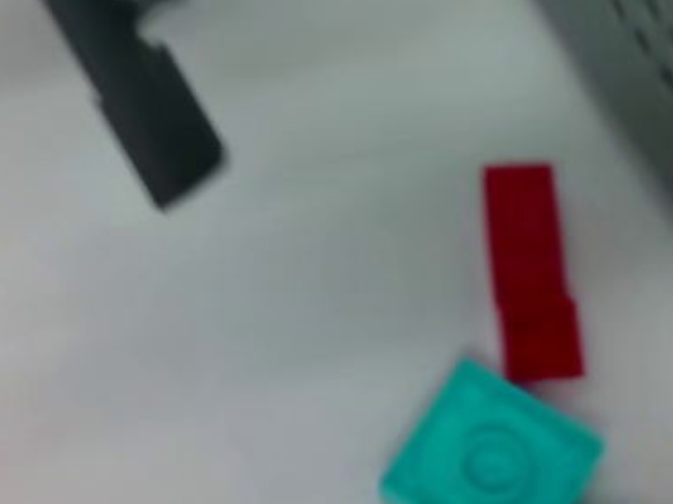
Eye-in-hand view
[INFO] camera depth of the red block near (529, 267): 0.23 metres.
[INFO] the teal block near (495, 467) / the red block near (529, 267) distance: 0.04 metres.
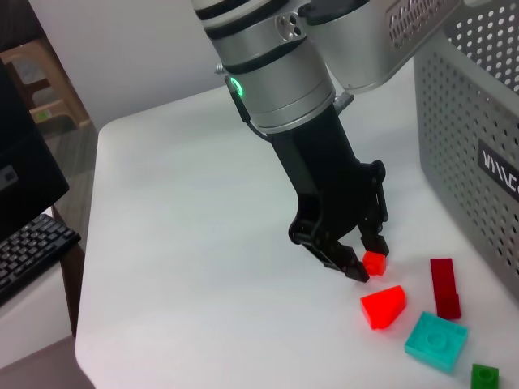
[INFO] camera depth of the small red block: 0.39 metres.
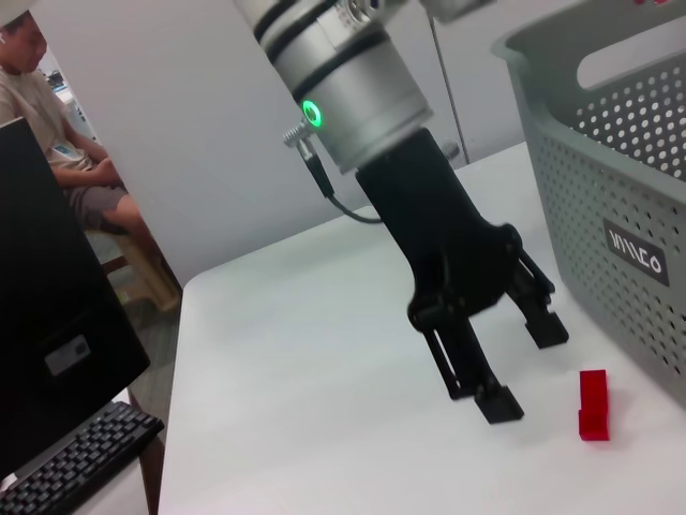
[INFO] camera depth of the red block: 0.39 metres.
